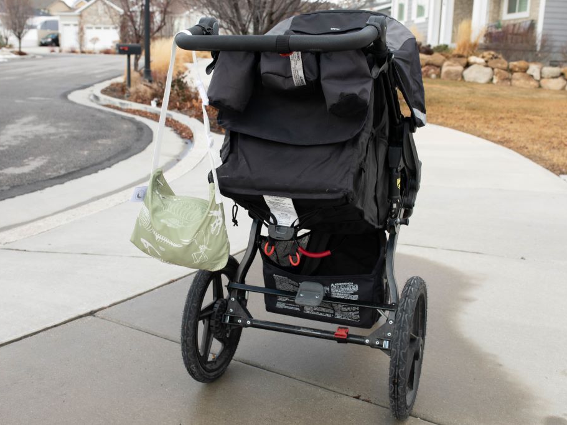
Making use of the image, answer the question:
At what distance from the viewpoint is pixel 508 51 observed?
21584mm

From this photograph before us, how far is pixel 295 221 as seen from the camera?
2811 millimetres

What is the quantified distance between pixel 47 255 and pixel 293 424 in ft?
9.03

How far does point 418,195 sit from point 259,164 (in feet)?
14.5

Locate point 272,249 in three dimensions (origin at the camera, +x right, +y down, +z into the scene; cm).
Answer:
(-5, 18, 323)

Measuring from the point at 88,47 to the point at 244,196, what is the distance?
6215cm

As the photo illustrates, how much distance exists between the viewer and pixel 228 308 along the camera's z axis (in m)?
3.13

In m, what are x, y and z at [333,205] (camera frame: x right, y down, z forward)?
(0.20, -0.03, 2.62)

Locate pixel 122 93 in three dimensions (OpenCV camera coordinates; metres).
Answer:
(-3.86, -2.86, 16.12)

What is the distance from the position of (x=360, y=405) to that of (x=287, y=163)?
117 cm

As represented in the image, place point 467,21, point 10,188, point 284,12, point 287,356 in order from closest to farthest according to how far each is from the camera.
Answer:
point 287,356 → point 10,188 → point 284,12 → point 467,21

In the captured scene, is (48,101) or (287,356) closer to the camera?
(287,356)

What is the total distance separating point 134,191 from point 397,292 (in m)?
1.22

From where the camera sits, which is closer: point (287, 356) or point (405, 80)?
point (405, 80)

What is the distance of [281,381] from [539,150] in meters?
7.74

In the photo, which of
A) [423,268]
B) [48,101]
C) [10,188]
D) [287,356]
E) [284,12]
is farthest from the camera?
[48,101]

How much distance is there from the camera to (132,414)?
2.90 metres

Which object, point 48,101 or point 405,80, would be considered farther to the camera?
point 48,101

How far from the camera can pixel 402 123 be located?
3.17m

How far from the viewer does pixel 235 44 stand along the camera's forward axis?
2.59 metres

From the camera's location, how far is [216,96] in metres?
2.73

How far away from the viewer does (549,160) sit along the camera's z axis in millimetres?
9065

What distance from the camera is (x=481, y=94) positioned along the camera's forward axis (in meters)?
17.5
